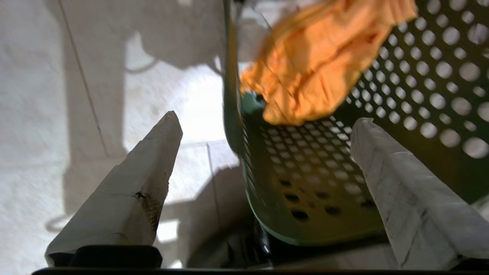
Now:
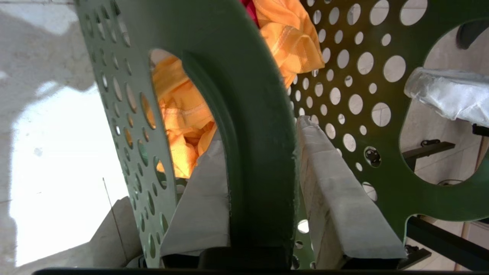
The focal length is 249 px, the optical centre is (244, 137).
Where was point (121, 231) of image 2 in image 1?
[218, 200]
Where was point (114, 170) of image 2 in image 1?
[219, 136]
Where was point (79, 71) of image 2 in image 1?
[197, 27]
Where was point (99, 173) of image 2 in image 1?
[205, 138]
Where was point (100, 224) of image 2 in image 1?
[200, 189]
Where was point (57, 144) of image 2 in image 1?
[171, 103]
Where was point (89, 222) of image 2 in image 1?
[191, 185]
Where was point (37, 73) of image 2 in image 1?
[161, 28]
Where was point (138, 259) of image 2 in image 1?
[231, 231]
